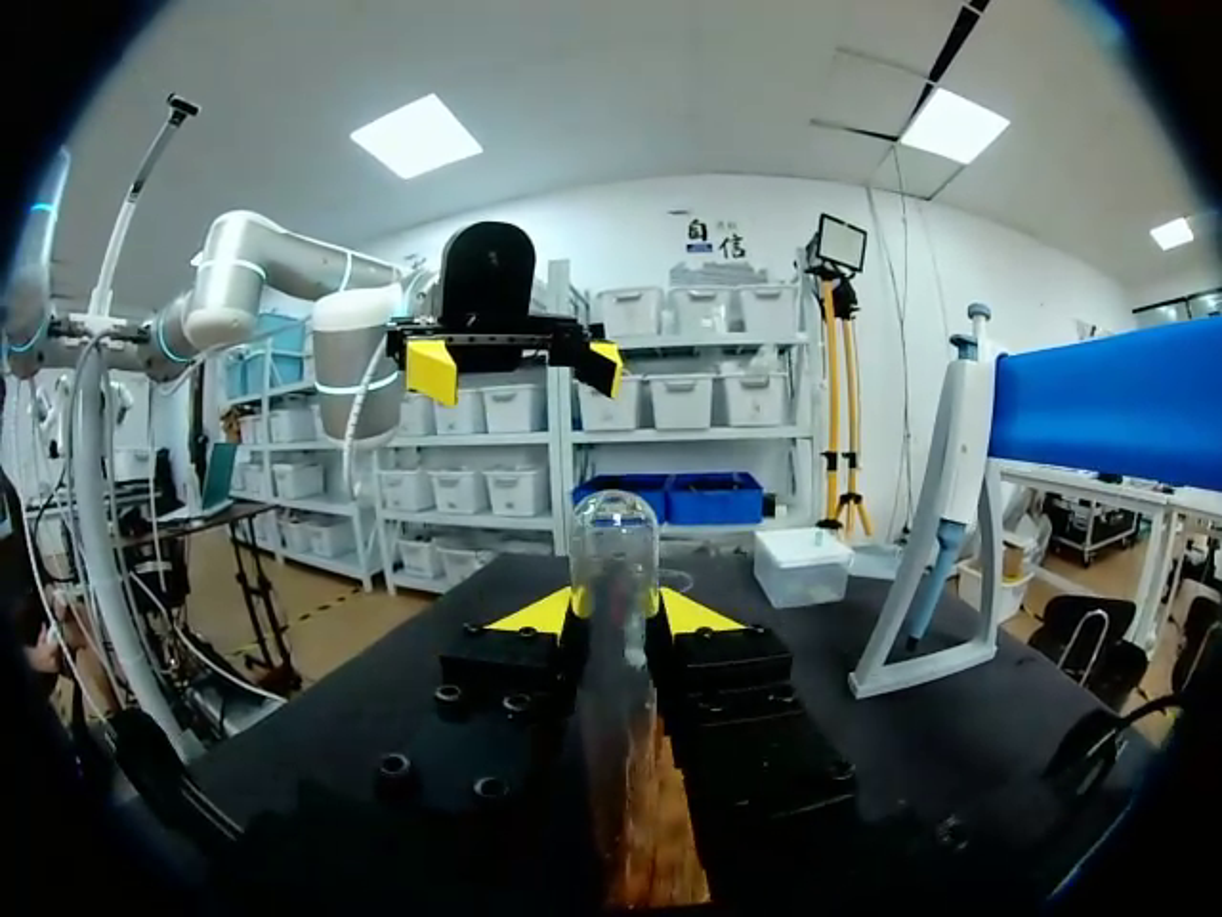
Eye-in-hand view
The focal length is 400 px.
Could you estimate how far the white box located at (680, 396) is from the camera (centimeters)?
I'd say 167.3 centimeters.
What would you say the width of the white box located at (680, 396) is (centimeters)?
That'd be about 24.3 centimeters.
